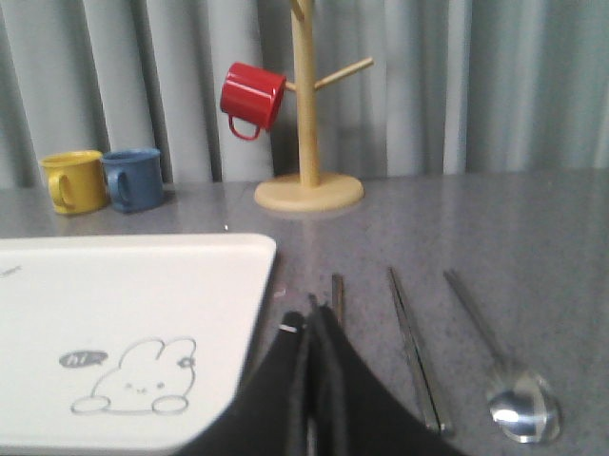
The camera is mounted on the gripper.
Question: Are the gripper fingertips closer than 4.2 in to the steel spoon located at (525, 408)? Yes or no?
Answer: no

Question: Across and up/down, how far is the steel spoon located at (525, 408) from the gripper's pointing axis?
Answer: right by 4.5 in; down by 4.4 in

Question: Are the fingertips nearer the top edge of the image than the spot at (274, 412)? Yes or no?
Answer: yes

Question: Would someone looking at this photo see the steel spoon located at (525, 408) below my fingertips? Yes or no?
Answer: yes

